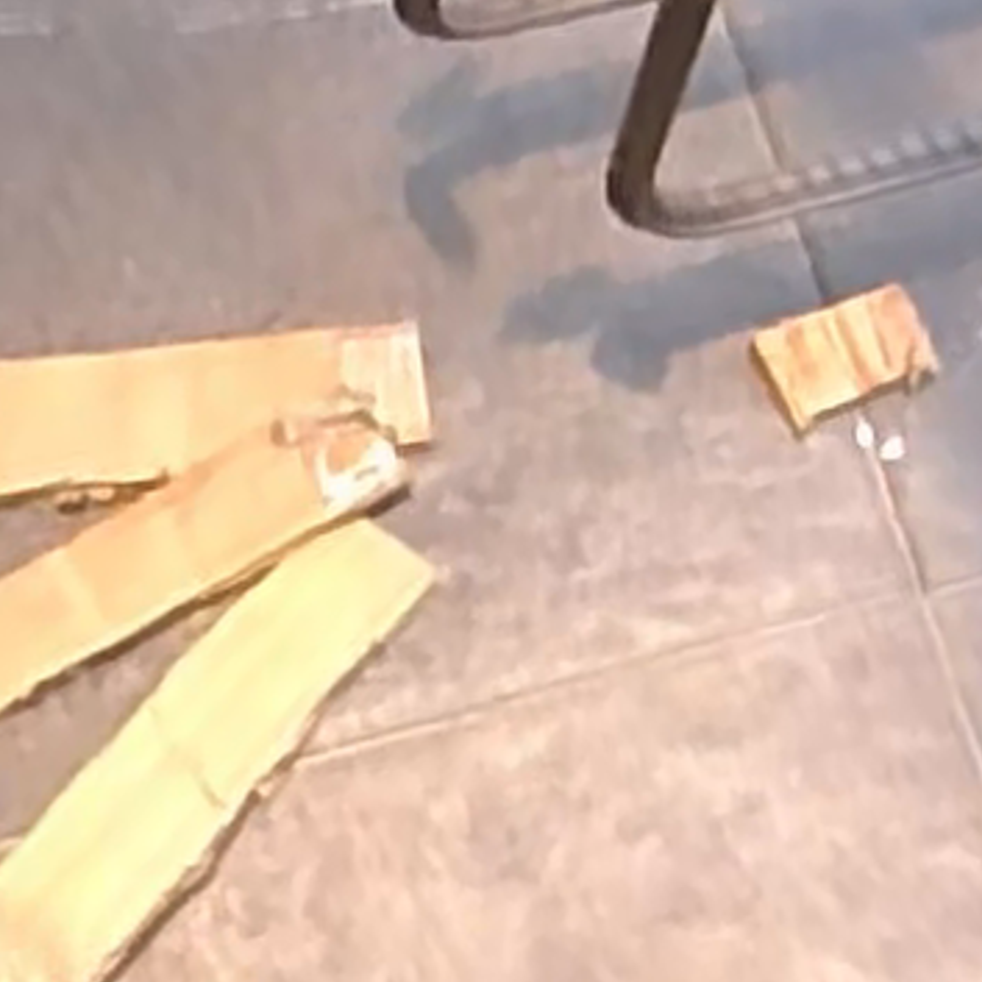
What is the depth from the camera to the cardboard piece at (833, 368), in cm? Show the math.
Edges: (767, 389), (924, 323)
Actual span across the view ≈ 4.5 cm
Apparent span = √((924 - 767)² + (389 - 323)²) = 170 px
Focal length ≈ 2120 px
Depth = focal length · actual span / apparent span = 2120 · 4.5 / 170 = 56.1 cm
